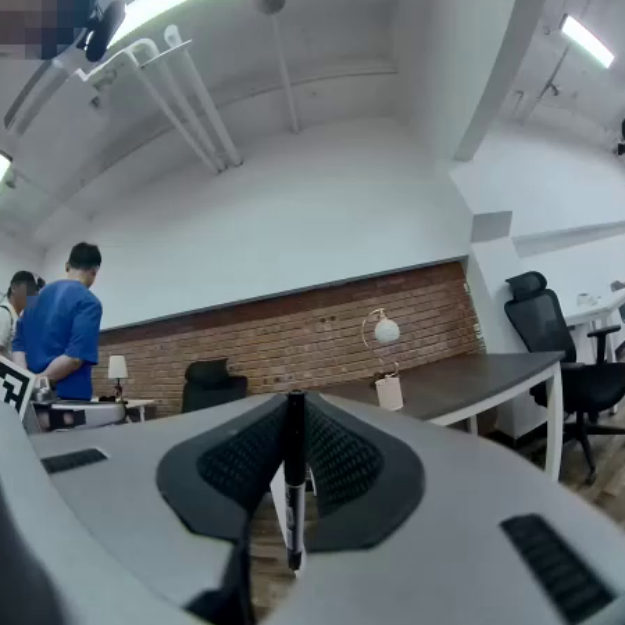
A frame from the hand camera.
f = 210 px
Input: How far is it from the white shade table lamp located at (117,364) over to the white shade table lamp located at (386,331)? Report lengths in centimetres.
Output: About 200.9 cm.
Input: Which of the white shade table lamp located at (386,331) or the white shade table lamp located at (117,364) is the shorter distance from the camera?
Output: The white shade table lamp located at (386,331).
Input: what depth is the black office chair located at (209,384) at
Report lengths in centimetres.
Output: About 132.4 cm.
